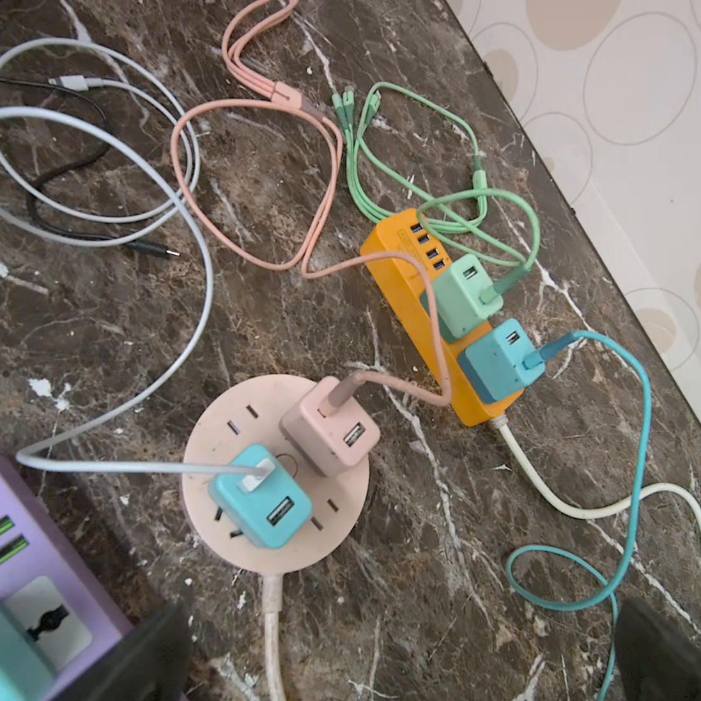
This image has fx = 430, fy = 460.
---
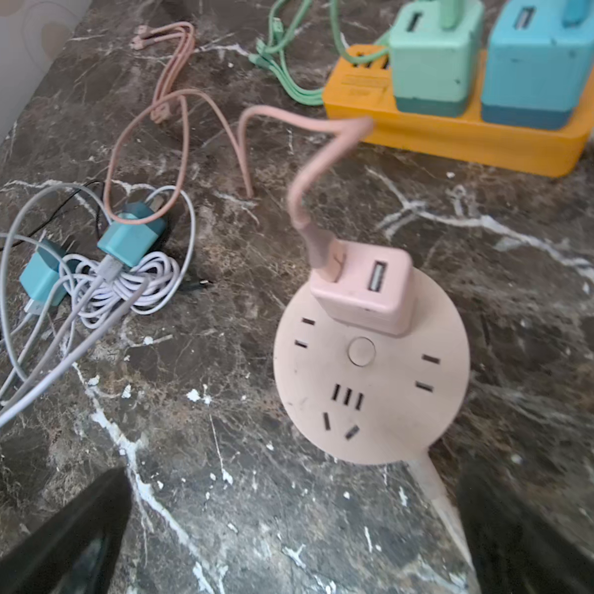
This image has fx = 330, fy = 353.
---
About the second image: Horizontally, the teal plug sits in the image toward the right.
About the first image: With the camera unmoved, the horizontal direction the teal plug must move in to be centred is left.
